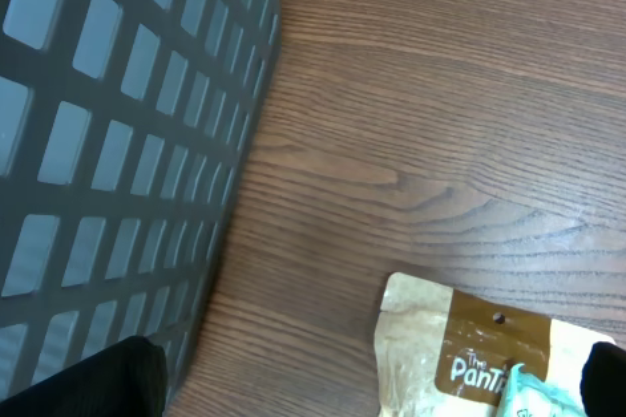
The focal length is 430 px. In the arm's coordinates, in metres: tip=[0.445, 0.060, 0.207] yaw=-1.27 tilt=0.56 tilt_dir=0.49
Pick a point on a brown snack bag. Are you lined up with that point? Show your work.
Brown snack bag: pixel (453, 337)
Spot straight below the gripper: (400, 289)
Offset right in the image ≈ 0.034 m
Offset up in the image ≈ -0.029 m
Image right, in the arm's axes = (cos(yaw), sin(yaw)) = (cos(-1.27), sin(-1.27)) = (0.296, -0.955)
Image up, in the arm's axes = (-sin(yaw), cos(yaw)) = (0.955, 0.296)
Move = offset right × image right + offset up × image up = 0.034 × (0.296, -0.955) + (-0.029) × (0.955, 0.296) = (-0.018, -0.041) m
Target = tip + move = (0.445, 0.060) + (-0.018, -0.041) = (0.427, 0.019) m
Length of the move = √((-0.018)² + (-0.041)²) = 0.045 m
Lined up (within 0.02 m)? 0.045 ≥ 0.02, so no
